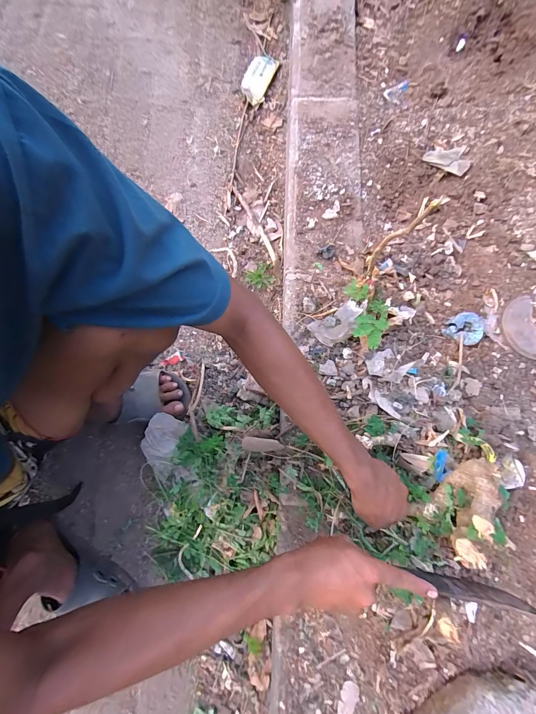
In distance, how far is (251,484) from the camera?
548mm

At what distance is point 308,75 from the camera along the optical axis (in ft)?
2.392

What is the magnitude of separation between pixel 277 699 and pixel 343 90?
1.147 metres

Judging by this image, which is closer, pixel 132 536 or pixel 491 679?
pixel 491 679

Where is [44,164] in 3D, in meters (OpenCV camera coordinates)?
(-0.126, -0.109, 0.176)

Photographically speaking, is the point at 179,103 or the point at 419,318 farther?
the point at 179,103

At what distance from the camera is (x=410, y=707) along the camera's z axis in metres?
0.445

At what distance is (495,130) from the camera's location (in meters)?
0.672

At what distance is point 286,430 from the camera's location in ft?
1.770

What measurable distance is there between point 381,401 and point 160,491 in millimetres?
443

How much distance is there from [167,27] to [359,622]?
4.990 feet

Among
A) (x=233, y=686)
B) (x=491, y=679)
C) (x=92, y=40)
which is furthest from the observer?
(x=92, y=40)

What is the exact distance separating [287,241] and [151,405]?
42.3cm

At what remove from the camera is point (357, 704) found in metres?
0.448

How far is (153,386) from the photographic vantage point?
621 mm

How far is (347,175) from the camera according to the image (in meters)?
0.649

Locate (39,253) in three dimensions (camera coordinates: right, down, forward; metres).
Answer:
(-0.142, -0.064, 0.194)

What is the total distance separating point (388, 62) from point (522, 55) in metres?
0.315

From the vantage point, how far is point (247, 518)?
54.0 centimetres

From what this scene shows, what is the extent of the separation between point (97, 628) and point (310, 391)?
298 millimetres

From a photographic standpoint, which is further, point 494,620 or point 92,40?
point 92,40

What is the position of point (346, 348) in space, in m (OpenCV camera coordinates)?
(0.137, -0.015, 0.546)

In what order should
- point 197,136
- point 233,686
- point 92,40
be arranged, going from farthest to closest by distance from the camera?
1. point 92,40
2. point 197,136
3. point 233,686
